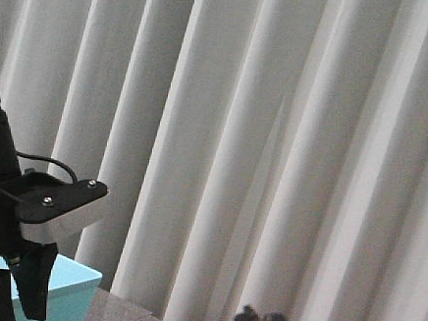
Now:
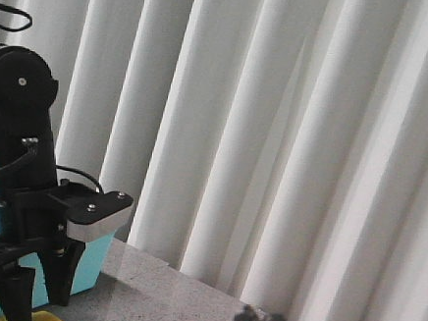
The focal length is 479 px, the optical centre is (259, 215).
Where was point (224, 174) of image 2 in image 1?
[207, 223]
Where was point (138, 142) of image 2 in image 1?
[123, 192]
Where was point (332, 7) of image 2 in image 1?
[310, 65]
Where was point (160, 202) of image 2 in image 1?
[144, 251]
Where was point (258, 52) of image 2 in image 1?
[240, 107]
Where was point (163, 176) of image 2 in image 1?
[147, 225]
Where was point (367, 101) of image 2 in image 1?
[345, 154]
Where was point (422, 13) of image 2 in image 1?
[394, 72]
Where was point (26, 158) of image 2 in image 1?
moved
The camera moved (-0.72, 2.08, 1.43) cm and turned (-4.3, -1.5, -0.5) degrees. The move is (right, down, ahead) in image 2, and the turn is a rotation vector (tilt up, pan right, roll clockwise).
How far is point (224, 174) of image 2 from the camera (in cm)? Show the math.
Same point in image 1: (207, 223)
Lens distortion: small
Without the rotation = (207, 223) rotated by (4.3, 1.5, 0.5) degrees = (220, 187)
Disparity in y = 187 - 174 = 13 px
Pixels from centre = 187 - 215 = -28 px
Depth = (focal length × move down - pixels from centre × move ahead) / disparity = (479 × 2.08 - (-28) × 1.43) / 13 = (996.32 - (-40.04)) / 13 = 1036.36 / 13 = 79.7 cm
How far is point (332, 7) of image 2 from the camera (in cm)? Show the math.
Same point in image 1: (310, 65)
Lens distortion: small
Without the rotation = (310, 65) rotated by (4.3, 1.5, 0.5) degrees = (326, 24)
Disparity in y = 24 - 7 = 17 px
Pixels from centre = 24 - 215 = -191 px
Depth = (focal length × move down - pixels from centre × move ahead) / disparity = (479 × 2.08 - (-191) × 1.43) / 17 = (996.32 - (-273.13)) / 17 = 1269.45 / 17 = 74.7 cm
